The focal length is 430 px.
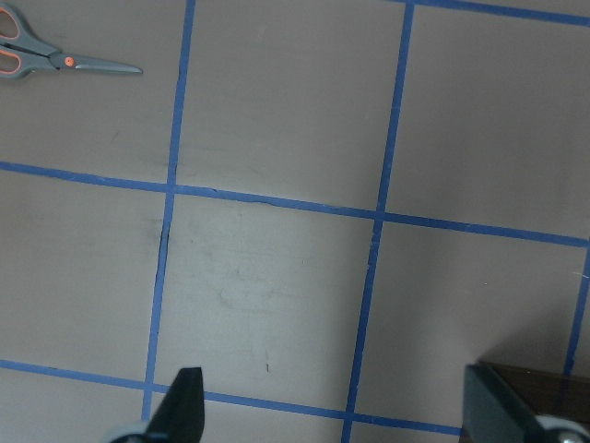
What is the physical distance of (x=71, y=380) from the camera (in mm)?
513

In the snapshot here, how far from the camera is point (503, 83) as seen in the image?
0.468 m

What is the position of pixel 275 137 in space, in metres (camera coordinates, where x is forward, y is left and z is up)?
(0.481, 0.027, 0.094)

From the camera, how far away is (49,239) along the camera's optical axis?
0.499m

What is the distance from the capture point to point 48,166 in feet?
1.616

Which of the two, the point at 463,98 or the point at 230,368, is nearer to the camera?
the point at 463,98

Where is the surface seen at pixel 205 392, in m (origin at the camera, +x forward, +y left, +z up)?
(0.507, 0.112, -0.205)

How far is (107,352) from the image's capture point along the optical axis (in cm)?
50.8

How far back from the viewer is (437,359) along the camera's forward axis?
49.5 centimetres

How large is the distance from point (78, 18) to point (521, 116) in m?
0.506

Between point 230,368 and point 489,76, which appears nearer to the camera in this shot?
point 489,76

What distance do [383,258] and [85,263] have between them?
34.7 cm

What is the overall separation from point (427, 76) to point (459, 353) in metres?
0.316

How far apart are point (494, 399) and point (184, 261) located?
0.419m

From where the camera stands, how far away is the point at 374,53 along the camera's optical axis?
47.0cm

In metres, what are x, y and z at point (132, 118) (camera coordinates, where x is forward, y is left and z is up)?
(0.484, 0.190, 0.116)

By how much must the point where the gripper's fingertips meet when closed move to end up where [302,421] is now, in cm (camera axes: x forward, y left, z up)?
(34.6, 0.7, -18.0)

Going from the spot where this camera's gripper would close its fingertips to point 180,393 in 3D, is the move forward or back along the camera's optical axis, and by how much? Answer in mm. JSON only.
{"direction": "back", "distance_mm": 35}

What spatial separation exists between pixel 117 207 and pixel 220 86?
183 millimetres

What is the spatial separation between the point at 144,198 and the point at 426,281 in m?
0.337

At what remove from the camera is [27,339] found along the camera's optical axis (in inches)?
20.11

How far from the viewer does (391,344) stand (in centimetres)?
49.5

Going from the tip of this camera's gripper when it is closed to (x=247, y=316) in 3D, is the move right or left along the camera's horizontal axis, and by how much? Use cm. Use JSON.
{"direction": "left", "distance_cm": 7.2}

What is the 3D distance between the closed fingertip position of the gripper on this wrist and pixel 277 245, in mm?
333
